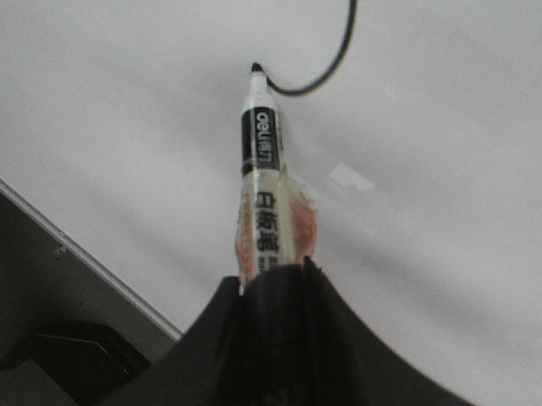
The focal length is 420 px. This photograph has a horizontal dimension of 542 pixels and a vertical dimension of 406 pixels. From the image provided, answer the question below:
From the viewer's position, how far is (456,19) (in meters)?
0.129

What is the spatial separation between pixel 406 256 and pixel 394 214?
2.2 cm

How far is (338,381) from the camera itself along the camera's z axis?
0.066 m

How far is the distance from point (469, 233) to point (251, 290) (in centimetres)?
10.1

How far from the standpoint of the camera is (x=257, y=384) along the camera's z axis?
0.216 ft

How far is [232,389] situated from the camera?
65 mm

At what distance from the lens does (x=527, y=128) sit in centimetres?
13.3

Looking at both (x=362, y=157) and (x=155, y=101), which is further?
(x=155, y=101)

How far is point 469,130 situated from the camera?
0.468ft

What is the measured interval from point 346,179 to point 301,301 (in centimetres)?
9.0

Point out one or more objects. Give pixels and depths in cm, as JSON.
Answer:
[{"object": "marker", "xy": [261, 178], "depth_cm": 13.1}]

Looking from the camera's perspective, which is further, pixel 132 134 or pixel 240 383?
pixel 132 134

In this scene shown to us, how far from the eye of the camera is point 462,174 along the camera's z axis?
15.2 centimetres

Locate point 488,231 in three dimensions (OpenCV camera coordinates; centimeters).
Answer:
(8.2, 1.4, 15.8)

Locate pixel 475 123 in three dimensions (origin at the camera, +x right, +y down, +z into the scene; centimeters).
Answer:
(6.9, -2.3, 14.0)

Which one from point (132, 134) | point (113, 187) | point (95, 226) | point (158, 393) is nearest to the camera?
point (158, 393)

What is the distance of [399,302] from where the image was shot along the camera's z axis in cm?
20.1

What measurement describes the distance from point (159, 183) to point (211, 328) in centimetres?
18.0
